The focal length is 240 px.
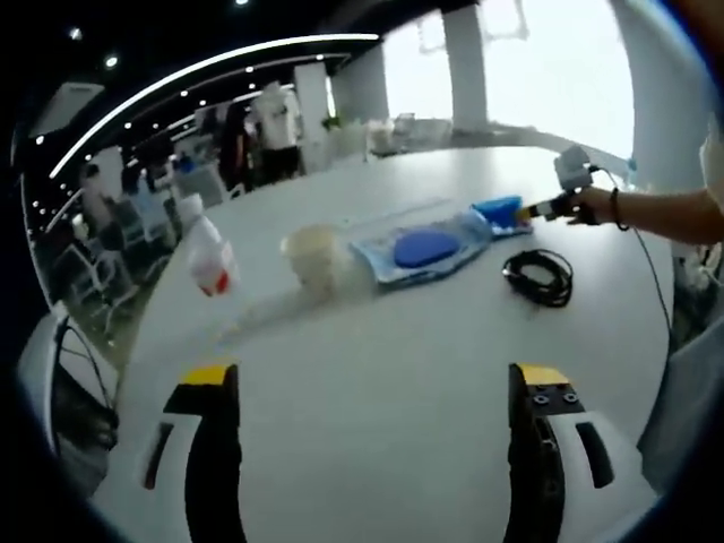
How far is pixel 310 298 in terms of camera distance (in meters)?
0.311

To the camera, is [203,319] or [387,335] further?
[203,319]

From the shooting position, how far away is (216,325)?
283 millimetres

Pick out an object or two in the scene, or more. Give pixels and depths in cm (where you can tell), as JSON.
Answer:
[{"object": "cable", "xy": [541, 275]}, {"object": "cup", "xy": [317, 251], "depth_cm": 26.4}, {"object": "packet", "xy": [500, 210], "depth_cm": 39.7}, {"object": "pouch", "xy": [424, 249], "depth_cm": 35.6}, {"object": "bottle", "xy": [207, 255], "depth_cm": 21.5}]

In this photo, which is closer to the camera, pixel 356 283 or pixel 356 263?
pixel 356 283

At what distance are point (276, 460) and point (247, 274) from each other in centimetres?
31.3

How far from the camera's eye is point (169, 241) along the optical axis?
1976 mm

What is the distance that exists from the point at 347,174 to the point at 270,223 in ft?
1.336

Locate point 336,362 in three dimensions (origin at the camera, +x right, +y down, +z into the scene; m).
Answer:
(-0.035, 0.099, 0.229)

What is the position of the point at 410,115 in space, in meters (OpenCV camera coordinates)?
(0.466, -1.795, 2.454)

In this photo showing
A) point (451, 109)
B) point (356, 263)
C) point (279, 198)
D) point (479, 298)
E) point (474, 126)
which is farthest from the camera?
point (451, 109)

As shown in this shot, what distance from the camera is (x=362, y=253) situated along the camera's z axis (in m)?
0.357

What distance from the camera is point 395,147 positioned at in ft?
8.945

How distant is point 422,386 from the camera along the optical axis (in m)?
0.197

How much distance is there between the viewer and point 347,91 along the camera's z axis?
15.880 feet

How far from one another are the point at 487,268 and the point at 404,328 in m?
0.160

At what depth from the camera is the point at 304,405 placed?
190mm

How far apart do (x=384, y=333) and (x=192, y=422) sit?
24.5cm
